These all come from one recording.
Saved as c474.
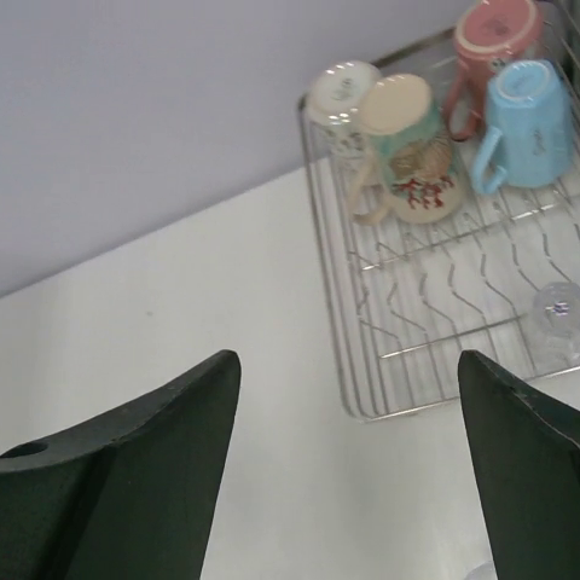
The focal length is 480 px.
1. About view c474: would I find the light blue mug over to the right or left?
right
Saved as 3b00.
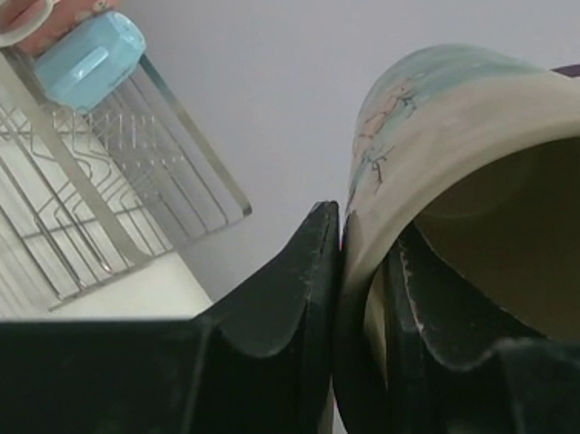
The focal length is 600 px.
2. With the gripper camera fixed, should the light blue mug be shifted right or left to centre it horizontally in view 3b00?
right
